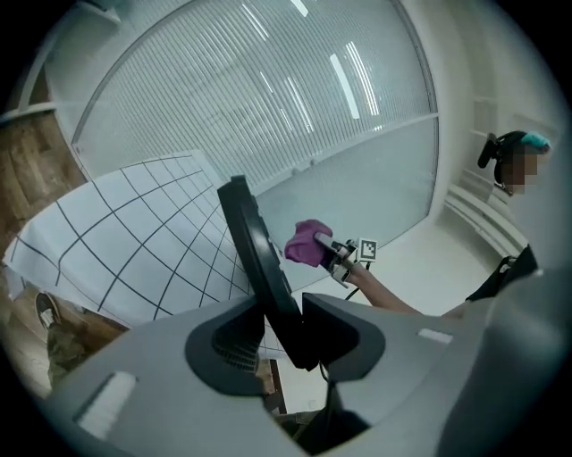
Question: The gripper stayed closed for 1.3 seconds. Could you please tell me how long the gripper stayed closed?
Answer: The gripper stayed closed for 1.3 seconds.

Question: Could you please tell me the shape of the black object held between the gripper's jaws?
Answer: Long and rectangular

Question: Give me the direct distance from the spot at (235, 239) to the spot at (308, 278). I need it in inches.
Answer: 53.0

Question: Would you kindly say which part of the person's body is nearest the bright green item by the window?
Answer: The item near the person's hand is purple, not bright green.

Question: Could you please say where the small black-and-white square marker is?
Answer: On the device at the person's wrist

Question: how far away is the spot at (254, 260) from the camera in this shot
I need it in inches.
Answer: 3.5

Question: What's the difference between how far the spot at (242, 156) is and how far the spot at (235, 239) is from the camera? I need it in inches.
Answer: 19.4

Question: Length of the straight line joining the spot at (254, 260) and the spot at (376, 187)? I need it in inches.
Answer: 40.5

